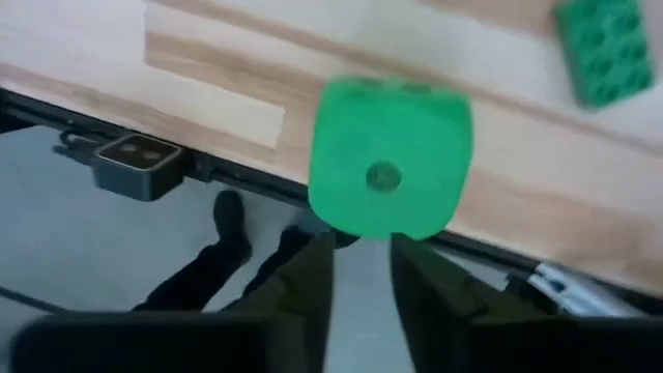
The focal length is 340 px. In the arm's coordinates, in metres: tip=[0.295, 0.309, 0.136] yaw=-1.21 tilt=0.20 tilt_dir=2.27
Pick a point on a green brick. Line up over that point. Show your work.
Green brick: pixel (600, 52)
Spot straight below the gripper: (379, 170)
Gap right in the picture ≈ 0.113 m
Gap up in the picture ≈ 0.053 m
Picture right, in the arm's axes = (cos(yaw), sin(yaw)) = (cos(-1.21), sin(-1.21)) = (0.353, -0.936)
Picture up, in the arm's axes = (-sin(yaw), cos(yaw)) = (0.936, 0.353)
Move = gap right × picture right + gap up × picture up = 0.113 × (0.353, -0.936) + 0.053 × (0.936, 0.353) = (0.089, -0.087) m
Target = tip + move = (0.295, 0.309) + (0.089, -0.087) = (0.384, 0.222) m
Distance to move = √(0.089² + (-0.087)²) = 0.124 m
Lined up before moving (within 0.02 m)? 0.124 ≥ 0.02, so no
